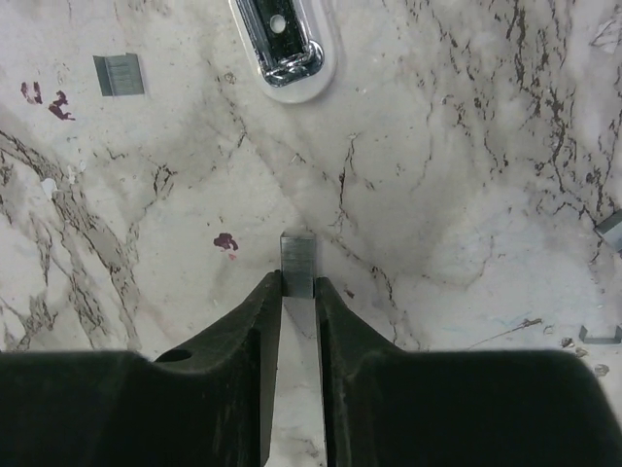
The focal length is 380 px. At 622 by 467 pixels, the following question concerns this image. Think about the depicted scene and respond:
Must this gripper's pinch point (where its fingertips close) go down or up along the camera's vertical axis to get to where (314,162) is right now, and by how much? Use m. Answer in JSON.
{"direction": "up", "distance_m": 0.045}

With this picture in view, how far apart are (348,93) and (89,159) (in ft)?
0.337

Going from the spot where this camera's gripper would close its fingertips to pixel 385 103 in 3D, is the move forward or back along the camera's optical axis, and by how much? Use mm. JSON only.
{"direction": "back", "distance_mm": 24}

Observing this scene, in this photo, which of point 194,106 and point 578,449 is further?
point 194,106

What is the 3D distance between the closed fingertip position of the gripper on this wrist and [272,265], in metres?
0.014

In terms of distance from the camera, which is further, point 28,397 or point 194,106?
point 194,106

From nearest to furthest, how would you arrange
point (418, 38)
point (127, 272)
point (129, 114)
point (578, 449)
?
point (578, 449)
point (418, 38)
point (129, 114)
point (127, 272)

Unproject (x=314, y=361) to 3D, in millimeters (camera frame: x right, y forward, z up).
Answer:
(0, 167, -55)

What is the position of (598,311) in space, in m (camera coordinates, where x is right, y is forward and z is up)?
(0.105, 0.140, -0.028)

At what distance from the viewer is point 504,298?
0.143 meters

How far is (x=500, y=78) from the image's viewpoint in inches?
4.60

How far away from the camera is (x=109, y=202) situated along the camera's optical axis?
0.503 ft

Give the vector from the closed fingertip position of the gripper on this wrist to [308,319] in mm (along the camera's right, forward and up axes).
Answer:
(4, 10, -15)

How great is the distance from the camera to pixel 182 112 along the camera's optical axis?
13.5cm

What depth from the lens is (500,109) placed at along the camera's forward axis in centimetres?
12.0

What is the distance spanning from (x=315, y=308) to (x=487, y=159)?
81mm

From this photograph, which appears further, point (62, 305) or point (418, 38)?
point (62, 305)

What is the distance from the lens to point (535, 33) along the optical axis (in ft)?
0.365

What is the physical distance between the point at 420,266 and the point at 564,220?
51mm

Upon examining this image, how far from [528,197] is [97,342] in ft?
0.643

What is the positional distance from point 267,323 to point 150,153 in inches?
3.06

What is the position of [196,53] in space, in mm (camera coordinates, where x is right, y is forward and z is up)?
(-40, 128, 61)

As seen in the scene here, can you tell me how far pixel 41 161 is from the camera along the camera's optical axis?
151 mm

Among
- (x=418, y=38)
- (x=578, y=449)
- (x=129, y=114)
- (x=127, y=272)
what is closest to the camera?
(x=578, y=449)

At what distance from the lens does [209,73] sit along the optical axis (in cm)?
12.9

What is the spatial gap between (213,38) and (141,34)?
26mm

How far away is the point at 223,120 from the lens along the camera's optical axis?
134 millimetres
